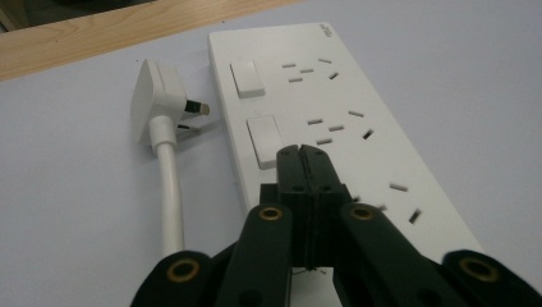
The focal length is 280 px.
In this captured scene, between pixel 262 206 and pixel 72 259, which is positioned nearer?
pixel 262 206

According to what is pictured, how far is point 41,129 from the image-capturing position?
157mm

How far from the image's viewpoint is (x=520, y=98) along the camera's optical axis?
7.84 inches

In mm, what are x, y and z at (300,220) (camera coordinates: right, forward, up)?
(8, 79, -19)

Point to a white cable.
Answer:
(173, 197)

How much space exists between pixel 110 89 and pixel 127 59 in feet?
0.102

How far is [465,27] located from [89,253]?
32.9cm

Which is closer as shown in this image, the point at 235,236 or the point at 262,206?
the point at 262,206

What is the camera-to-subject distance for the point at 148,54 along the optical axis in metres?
0.199

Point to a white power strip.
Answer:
[332,122]

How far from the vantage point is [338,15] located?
0.813ft

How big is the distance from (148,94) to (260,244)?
10.1cm

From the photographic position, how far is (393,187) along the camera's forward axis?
12.3 centimetres

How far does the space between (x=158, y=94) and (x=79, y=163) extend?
63mm

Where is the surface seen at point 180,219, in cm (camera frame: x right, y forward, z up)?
(-3.2, 9.9, -2.3)

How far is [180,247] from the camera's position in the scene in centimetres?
8.8

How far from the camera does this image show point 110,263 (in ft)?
0.391

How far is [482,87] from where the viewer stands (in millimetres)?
204

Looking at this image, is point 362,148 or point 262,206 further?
point 362,148
